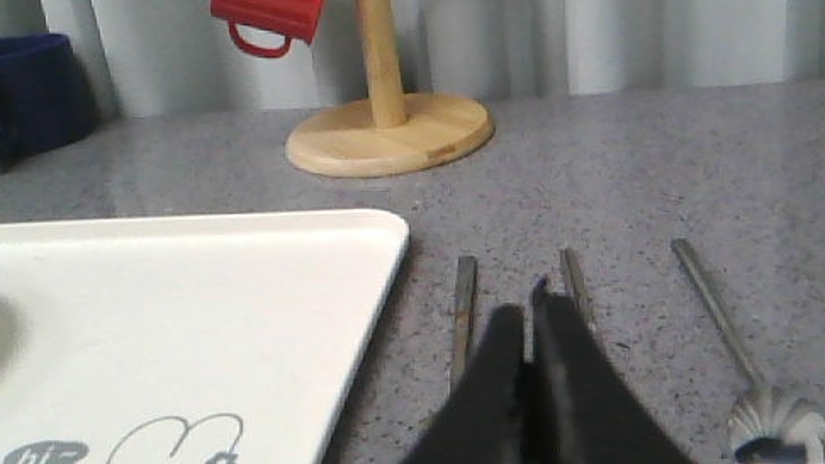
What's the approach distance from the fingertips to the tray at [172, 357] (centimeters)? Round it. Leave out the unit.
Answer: 22
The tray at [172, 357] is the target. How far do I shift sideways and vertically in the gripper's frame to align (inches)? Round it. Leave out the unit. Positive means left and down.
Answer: 6, 6
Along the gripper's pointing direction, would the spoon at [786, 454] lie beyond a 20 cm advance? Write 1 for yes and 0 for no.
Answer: 0
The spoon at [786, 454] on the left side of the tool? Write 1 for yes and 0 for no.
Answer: 0
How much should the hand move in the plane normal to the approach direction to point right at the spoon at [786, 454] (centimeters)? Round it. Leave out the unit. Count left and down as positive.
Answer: -9, 13
